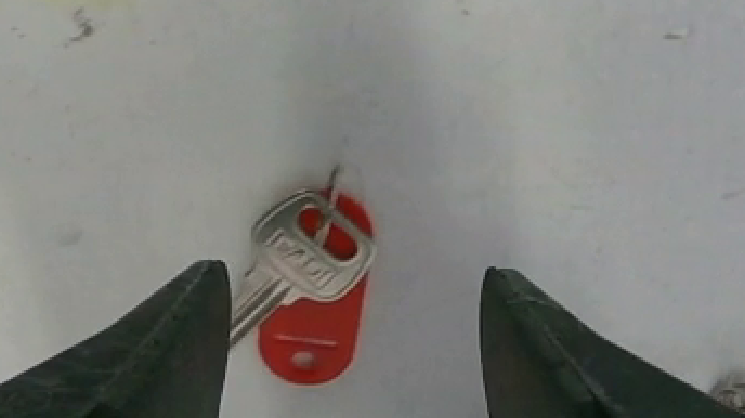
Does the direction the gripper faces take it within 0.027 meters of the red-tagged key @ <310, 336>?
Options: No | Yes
No
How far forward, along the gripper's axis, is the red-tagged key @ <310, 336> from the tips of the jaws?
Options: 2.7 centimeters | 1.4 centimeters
1.4 centimeters
